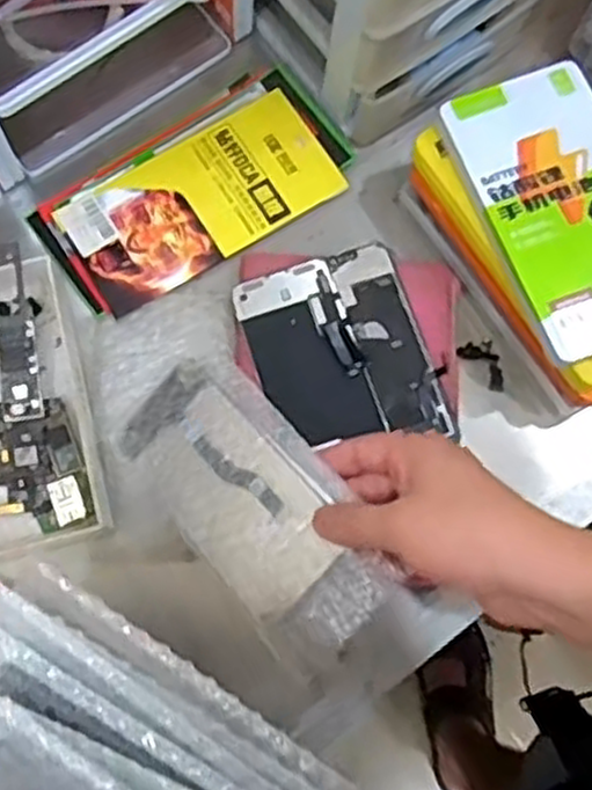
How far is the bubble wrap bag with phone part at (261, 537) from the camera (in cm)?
47.6
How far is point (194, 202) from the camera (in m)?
0.603
